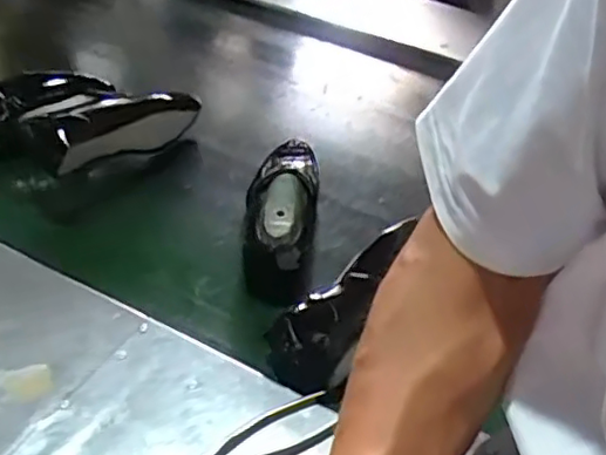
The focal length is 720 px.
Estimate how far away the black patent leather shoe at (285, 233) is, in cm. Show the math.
Edge pixels: (288, 139), (274, 305)
True size across the line of sight ≈ 21.1 cm
Size in pixels = √((288 − 274)² + (305 − 139)²) = 167 px
Distance = focal length × true size ÷ size in pixels = 720 × 21.1 ÷ 167 = 91.0 cm
